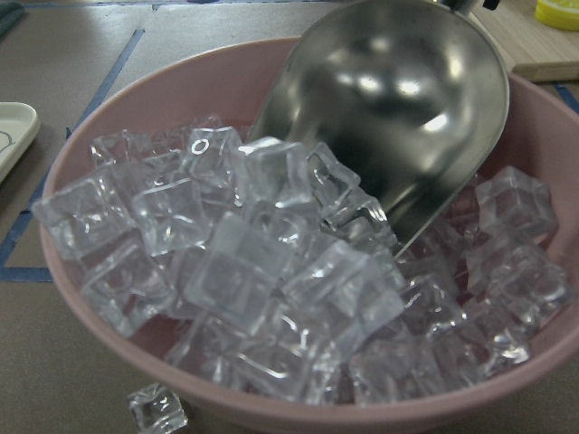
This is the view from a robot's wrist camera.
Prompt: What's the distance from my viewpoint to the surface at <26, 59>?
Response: 42.6 cm

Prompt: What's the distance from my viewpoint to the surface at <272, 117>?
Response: 20.5 cm

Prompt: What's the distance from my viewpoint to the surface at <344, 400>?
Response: 11.1 cm

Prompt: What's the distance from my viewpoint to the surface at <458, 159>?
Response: 18.4 cm

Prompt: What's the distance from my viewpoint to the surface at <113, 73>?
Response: 39.8 cm

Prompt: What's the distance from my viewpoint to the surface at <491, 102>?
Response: 18.2 cm

